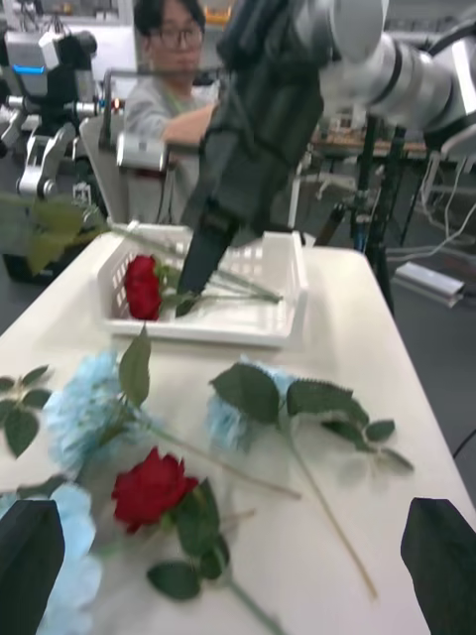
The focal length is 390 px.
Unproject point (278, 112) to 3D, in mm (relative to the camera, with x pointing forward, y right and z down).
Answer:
(300, 33, -159)

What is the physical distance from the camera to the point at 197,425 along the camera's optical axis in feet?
1.779

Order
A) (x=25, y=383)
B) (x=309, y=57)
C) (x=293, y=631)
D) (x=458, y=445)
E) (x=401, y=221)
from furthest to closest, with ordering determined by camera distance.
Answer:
1. (x=401, y=221)
2. (x=458, y=445)
3. (x=25, y=383)
4. (x=293, y=631)
5. (x=309, y=57)

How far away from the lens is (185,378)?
616 millimetres

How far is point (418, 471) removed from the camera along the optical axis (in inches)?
19.45

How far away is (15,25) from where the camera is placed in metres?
1.930

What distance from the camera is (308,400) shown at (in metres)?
0.515

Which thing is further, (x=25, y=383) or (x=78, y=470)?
(x=25, y=383)

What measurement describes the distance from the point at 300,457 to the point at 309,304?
0.380 metres

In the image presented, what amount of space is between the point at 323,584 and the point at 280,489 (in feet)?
0.353

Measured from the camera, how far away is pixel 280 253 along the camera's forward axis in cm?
83.9

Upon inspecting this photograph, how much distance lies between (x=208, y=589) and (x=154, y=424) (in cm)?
22.0

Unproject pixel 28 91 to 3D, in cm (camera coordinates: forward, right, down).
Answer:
(193.6, -104.5, -113.9)

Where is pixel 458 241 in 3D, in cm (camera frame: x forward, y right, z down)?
(298.9, 172.4, -59.0)

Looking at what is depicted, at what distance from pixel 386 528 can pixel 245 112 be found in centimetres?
44.7

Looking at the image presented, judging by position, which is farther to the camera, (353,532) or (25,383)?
(25,383)

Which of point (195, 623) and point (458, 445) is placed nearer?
point (195, 623)

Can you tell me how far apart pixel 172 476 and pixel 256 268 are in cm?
55.2

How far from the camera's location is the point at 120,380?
0.458m

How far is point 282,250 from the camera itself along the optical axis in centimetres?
83.3

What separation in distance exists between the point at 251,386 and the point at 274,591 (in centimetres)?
21.8

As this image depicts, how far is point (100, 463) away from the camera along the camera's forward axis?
485 millimetres

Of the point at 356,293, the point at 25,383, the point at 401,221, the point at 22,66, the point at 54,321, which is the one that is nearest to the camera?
the point at 25,383
